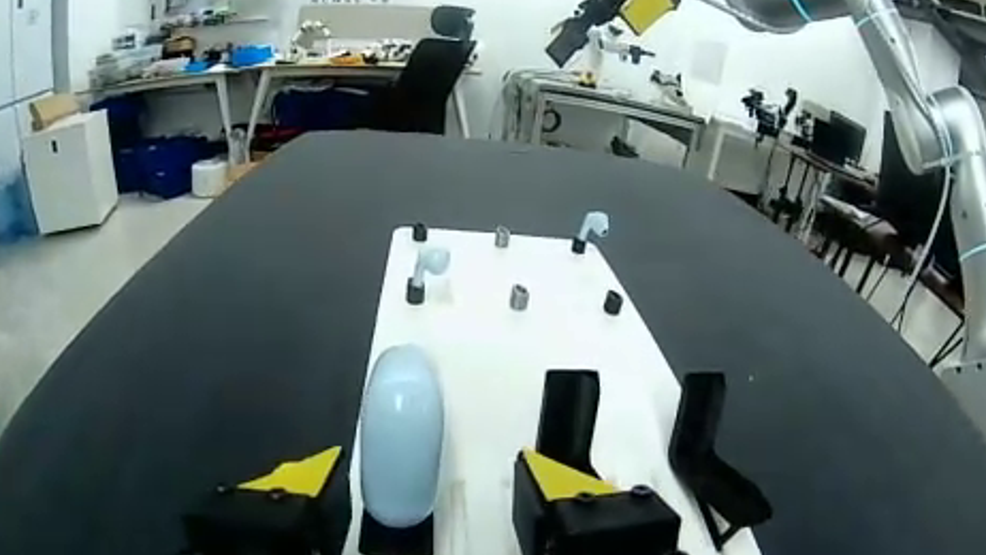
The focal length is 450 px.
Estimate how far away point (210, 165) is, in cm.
230.8
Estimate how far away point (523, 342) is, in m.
0.233
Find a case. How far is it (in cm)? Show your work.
Location: (402, 430)
Endpoints: (361, 436), (442, 436)
Apparent span = 442 - 361 = 81 px
Actual span ~ 2.1 cm
Depth = focal length * actual span / apparent span = 450 * 2.1 / 81 = 11.7 cm
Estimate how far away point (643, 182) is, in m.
0.570
